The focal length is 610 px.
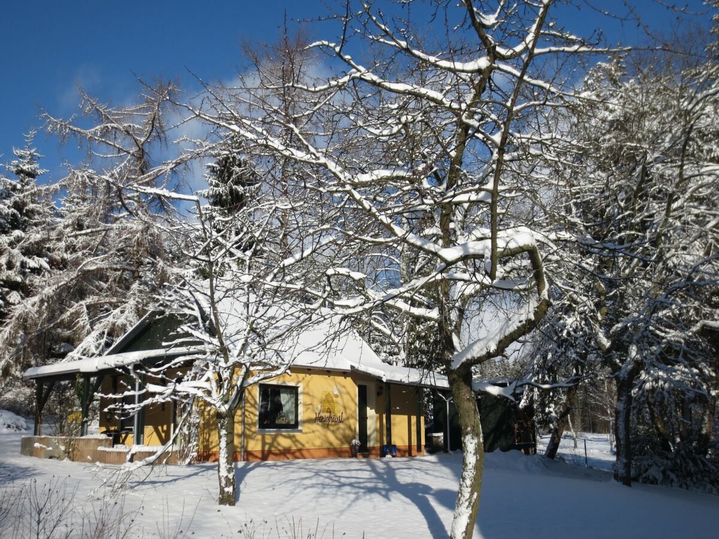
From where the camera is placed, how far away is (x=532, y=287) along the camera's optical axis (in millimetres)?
6984

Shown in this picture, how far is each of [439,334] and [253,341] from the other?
4288mm

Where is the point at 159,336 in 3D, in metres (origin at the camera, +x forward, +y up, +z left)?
(17.88, -1.97, 5.84)

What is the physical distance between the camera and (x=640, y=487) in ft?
52.6

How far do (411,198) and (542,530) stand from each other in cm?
620

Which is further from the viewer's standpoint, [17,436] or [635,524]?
[17,436]

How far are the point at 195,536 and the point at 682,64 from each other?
834 centimetres

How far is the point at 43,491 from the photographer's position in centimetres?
1005

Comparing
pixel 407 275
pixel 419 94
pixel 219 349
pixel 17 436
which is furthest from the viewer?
pixel 17 436

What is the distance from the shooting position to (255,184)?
25.2ft

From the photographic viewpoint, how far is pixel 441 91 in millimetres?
7262

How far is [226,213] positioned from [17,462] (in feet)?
31.2

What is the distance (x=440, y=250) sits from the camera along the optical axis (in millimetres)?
6316

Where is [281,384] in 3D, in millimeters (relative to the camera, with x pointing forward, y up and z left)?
(17422, -3266, 2208)

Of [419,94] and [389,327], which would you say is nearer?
[419,94]

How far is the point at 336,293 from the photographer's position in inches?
351

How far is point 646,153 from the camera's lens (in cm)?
754

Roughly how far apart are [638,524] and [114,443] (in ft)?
43.9

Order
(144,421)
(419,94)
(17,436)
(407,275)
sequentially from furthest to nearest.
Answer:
(17,436) > (144,421) > (407,275) > (419,94)

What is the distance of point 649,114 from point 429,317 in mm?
3619

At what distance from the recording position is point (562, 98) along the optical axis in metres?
6.55

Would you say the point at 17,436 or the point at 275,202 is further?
the point at 17,436

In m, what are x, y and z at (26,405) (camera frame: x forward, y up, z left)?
(30.88, -6.88, 16.82)
